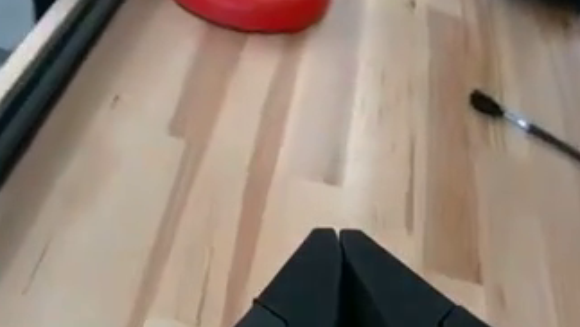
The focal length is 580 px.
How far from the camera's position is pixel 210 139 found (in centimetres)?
37.1

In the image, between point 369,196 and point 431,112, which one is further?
point 431,112

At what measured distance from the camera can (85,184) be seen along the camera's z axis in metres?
0.33

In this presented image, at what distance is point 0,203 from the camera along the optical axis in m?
0.31

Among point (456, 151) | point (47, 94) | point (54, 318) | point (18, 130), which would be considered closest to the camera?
point (54, 318)

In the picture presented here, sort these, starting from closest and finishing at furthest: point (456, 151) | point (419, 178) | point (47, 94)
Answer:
point (47, 94) < point (419, 178) < point (456, 151)

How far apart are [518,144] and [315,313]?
1.305 ft

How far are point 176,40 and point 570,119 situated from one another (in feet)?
1.04

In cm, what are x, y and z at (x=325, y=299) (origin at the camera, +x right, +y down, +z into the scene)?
(0.5, 1.8, 7.6)

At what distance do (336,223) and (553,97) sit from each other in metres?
0.25

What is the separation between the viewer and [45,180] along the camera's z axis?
32.4 centimetres

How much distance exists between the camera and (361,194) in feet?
1.20

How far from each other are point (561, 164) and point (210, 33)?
0.28m

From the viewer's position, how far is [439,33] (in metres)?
0.51

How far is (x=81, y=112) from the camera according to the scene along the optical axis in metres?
0.36

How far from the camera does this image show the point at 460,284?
0.34 m

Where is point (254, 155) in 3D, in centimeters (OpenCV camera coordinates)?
(-2.3, -0.5, 37.0)

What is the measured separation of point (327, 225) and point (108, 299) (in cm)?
13.0

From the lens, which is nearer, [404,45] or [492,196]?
[492,196]

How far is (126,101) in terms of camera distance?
37.7 cm

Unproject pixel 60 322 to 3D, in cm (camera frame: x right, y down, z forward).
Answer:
(-10.8, 7.5, 27.4)

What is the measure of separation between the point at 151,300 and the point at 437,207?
187 millimetres
